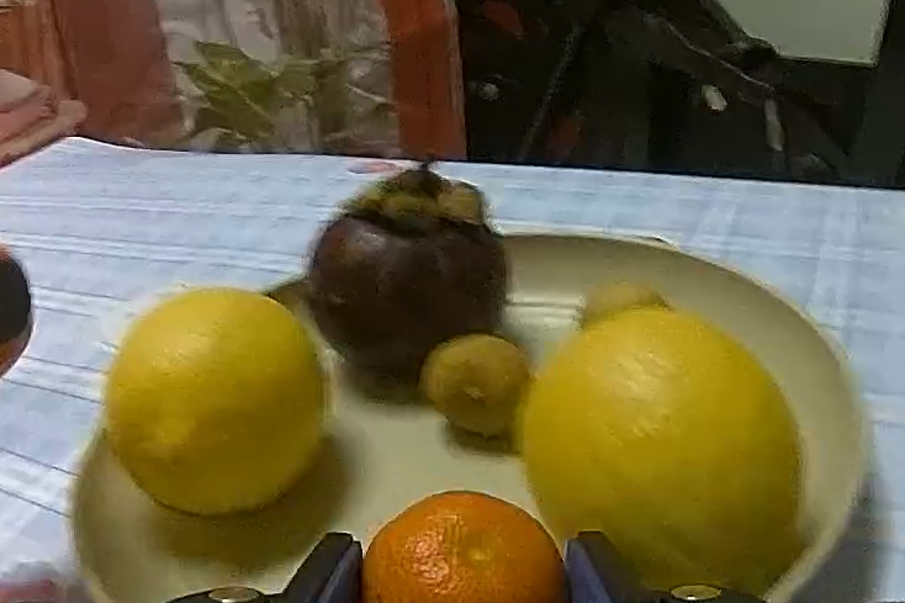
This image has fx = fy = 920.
The small orange at 461,578 and the yellow fruit at 215,400: which of them is farther from the lens? Format: JSON
=> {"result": "yellow fruit"}
For my lab report, what is the width of the yellow fruit at 215,400? Give it in millimetres. Format: JSON
=> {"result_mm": 54}
